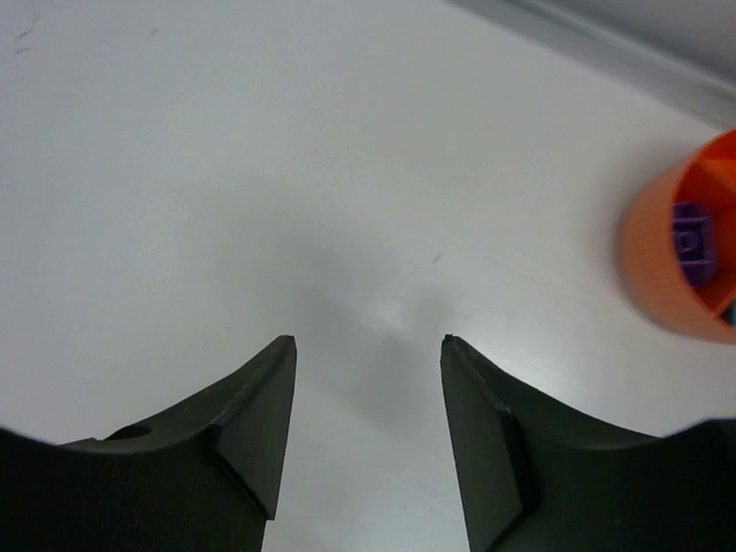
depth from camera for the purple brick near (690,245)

317 millimeters.

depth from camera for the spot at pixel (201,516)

67 millimeters.

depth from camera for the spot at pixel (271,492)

112 millimeters.

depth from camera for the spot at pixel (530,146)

397 millimeters.

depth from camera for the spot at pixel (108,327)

410 millimeters.

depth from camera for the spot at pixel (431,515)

372 millimeters.

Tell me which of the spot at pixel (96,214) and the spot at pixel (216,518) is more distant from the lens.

The spot at pixel (96,214).

